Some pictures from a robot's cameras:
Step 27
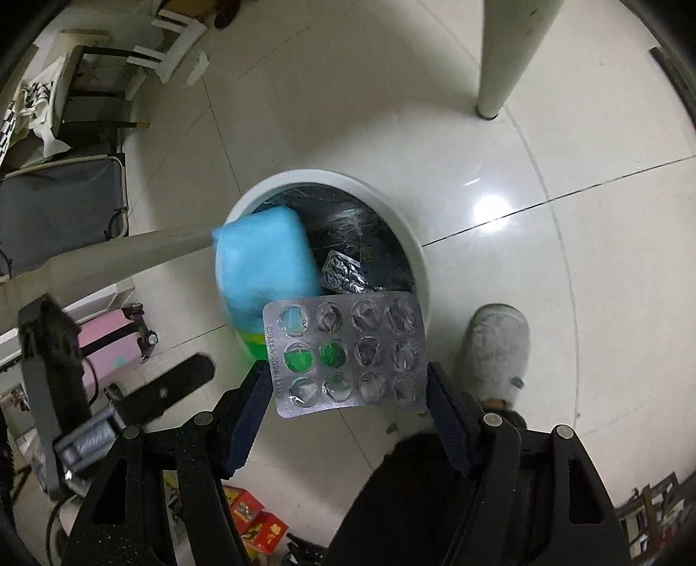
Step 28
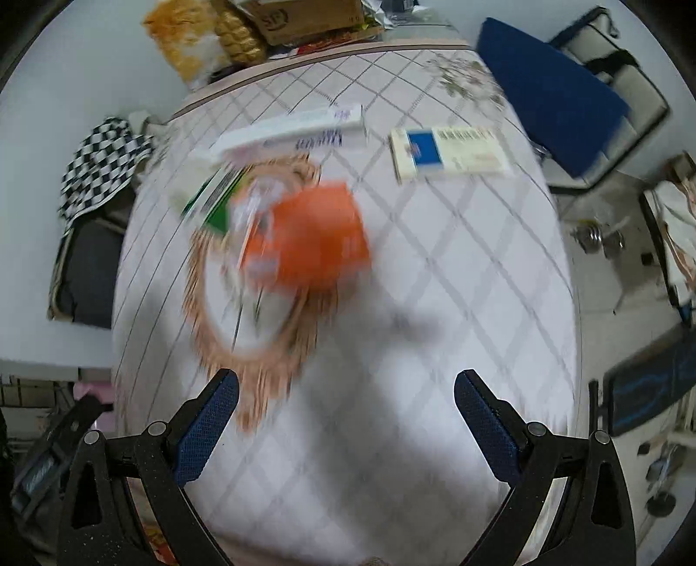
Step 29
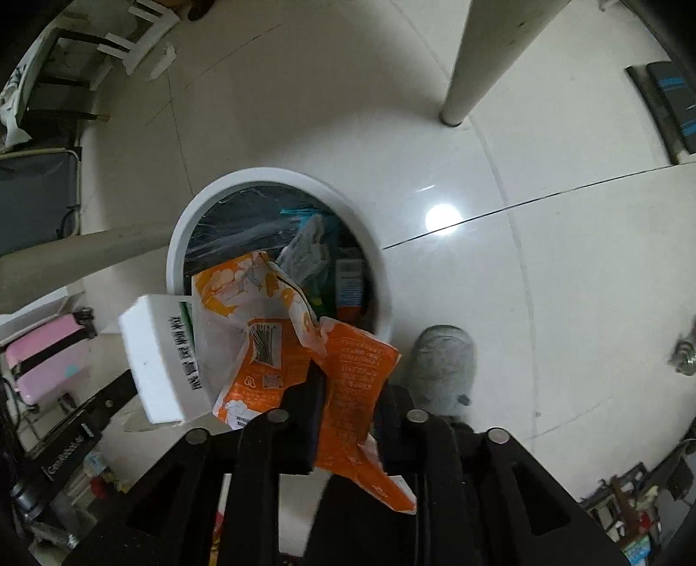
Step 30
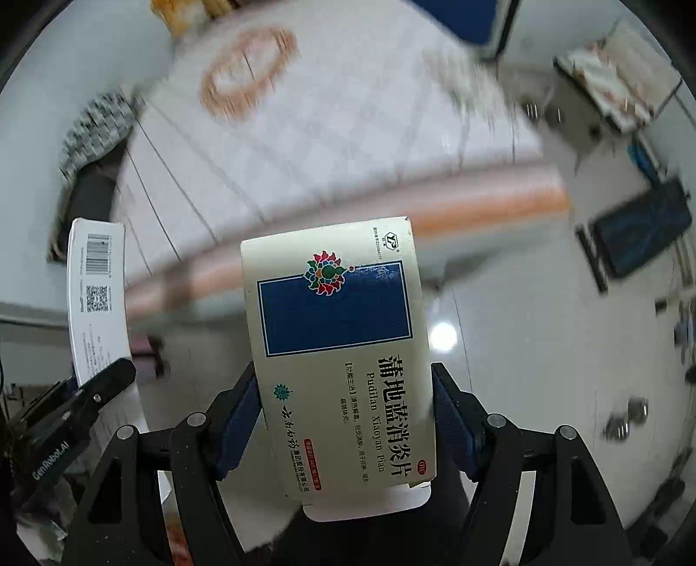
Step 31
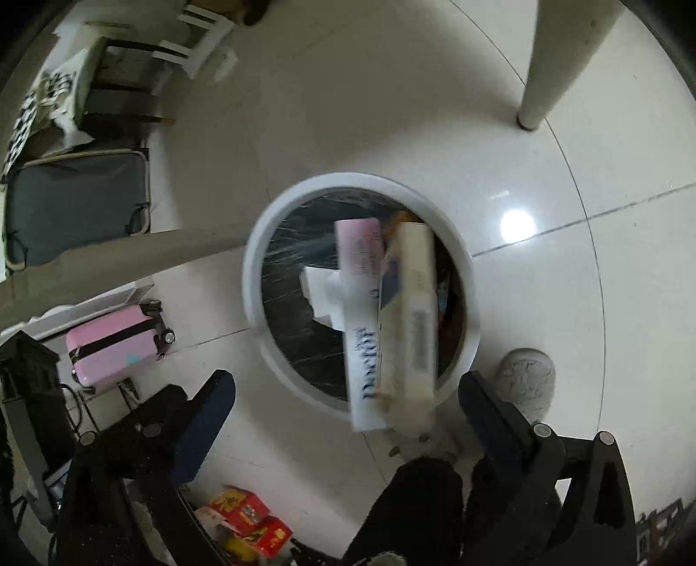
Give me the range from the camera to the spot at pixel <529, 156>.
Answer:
It's about 29 cm away.
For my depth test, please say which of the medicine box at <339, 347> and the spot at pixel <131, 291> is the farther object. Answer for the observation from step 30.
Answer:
My answer is the spot at pixel <131, 291>.
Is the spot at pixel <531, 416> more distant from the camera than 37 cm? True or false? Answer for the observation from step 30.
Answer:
True.
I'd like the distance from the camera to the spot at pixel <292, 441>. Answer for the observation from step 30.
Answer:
That's 9 cm.
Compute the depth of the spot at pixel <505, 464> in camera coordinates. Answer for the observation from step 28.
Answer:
Roughly 6 cm.
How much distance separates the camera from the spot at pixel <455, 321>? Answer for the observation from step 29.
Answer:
Its depth is about 45 cm.
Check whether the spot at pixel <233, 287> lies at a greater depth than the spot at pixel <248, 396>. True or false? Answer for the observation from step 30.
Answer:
True.
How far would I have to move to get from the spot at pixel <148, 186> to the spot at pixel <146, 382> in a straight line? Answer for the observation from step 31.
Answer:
My estimate is 127 cm.
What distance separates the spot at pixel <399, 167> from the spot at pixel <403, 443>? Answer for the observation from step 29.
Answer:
My estimate is 42 cm.
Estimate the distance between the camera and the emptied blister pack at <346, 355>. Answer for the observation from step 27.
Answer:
That's 12 cm.
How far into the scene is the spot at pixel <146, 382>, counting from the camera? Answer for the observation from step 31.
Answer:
Roughly 137 cm from the viewpoint.
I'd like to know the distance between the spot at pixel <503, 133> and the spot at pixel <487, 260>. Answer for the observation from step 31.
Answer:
About 20 cm apart.
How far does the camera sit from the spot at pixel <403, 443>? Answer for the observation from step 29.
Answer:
Roughly 7 cm.
